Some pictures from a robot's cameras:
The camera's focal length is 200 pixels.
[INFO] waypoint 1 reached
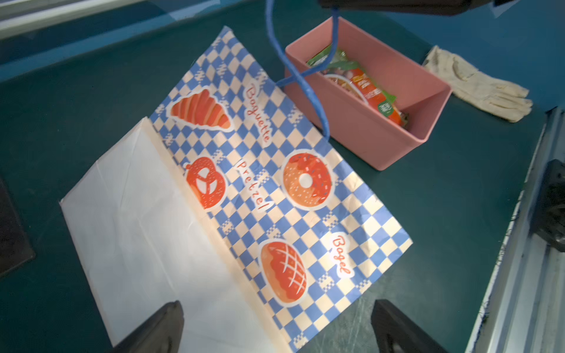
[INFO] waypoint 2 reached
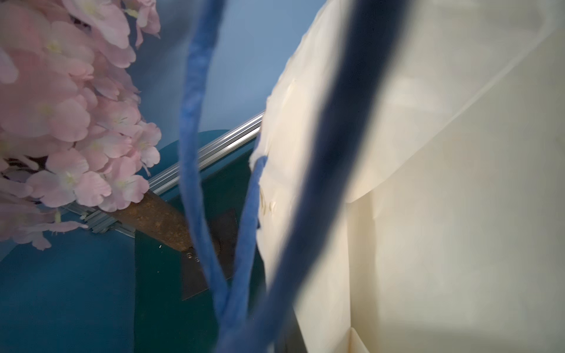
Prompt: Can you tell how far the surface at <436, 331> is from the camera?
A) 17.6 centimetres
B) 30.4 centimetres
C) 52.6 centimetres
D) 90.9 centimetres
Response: A)

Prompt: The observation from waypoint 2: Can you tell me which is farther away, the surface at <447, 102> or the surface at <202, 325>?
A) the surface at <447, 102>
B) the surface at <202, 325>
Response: B)

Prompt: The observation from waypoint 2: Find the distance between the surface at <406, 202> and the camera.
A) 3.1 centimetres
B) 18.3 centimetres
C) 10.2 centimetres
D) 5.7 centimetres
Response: B)

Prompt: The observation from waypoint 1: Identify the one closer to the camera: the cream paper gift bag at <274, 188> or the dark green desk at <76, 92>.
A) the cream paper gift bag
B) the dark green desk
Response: A)

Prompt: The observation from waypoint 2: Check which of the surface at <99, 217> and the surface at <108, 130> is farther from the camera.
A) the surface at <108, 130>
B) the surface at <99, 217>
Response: B)

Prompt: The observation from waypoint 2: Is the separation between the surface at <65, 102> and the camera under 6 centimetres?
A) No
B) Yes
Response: A)

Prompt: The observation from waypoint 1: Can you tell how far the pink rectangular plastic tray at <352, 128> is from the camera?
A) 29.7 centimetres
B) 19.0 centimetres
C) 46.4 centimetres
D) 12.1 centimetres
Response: A)

